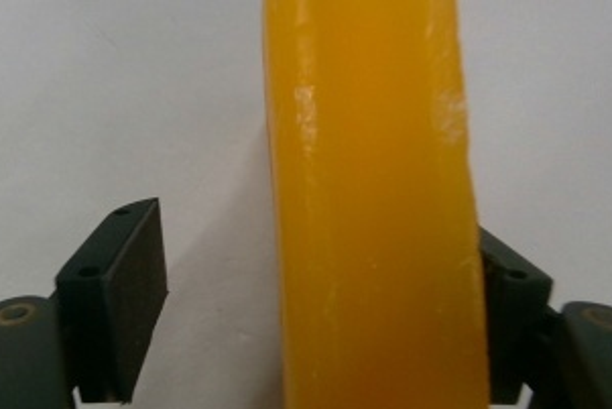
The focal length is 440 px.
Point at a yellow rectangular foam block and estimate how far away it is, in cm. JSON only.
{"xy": [379, 230], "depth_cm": 6.6}
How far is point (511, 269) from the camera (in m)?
0.08
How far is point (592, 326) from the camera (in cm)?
6.9
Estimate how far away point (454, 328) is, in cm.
6.4
